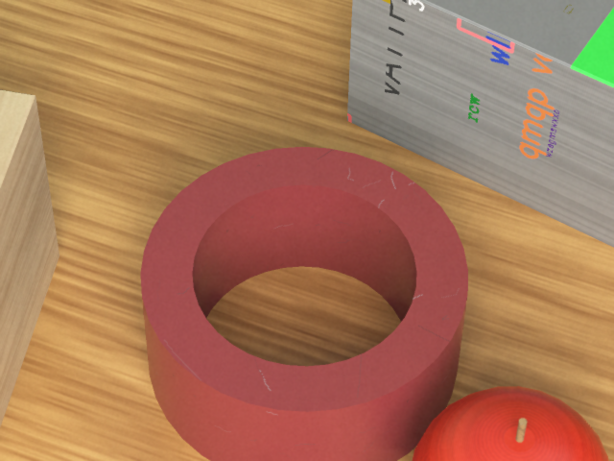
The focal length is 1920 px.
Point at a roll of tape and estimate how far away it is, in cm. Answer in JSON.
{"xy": [303, 230], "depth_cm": 69.2}
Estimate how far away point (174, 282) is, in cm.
64.5
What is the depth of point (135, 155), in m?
0.741
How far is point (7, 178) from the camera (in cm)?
62.1
